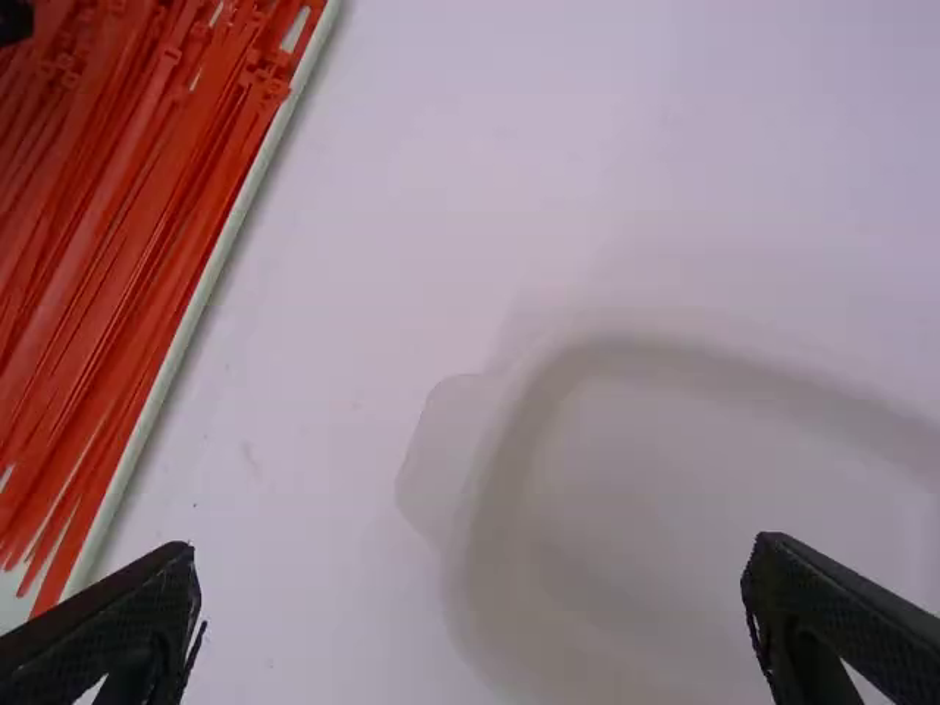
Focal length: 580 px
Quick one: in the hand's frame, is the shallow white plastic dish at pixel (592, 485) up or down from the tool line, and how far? down: 0.074 meters
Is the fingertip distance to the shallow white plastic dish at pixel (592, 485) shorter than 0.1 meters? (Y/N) N
